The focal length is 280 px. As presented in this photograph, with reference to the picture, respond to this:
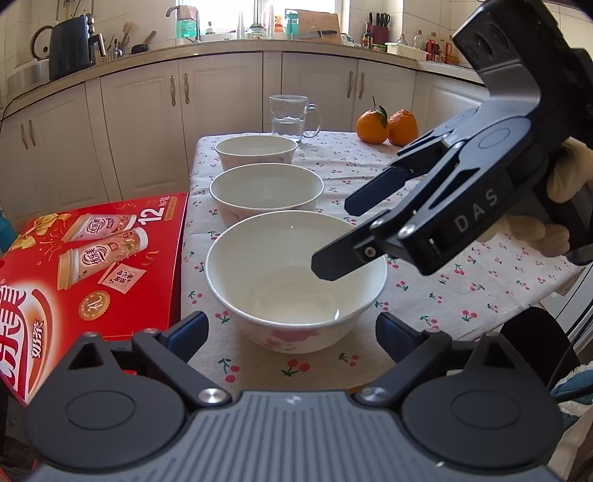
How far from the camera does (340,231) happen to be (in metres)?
0.200

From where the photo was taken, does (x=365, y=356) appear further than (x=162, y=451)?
Yes

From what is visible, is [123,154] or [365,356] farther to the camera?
[123,154]

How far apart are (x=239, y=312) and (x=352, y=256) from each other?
59mm

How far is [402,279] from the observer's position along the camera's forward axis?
0.232 metres

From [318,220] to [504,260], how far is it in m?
0.242

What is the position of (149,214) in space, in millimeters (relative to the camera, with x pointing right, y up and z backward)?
(-202, 48, -348)

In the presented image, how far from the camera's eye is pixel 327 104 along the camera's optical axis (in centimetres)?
119.7

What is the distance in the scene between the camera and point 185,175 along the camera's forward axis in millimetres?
1219

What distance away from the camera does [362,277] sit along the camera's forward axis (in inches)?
6.87

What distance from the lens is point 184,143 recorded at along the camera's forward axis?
112.7cm

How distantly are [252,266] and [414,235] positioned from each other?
0.411ft

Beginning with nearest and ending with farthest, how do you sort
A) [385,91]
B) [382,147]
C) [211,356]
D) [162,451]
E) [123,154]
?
1. [162,451]
2. [211,356]
3. [382,147]
4. [123,154]
5. [385,91]

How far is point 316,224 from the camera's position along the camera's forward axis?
0.671ft

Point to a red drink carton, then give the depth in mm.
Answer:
[89, 256], 274 mm

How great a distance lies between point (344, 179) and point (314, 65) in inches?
39.02

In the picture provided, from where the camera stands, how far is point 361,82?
115.9 cm

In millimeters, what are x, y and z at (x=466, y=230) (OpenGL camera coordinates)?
(63, 7, -87)
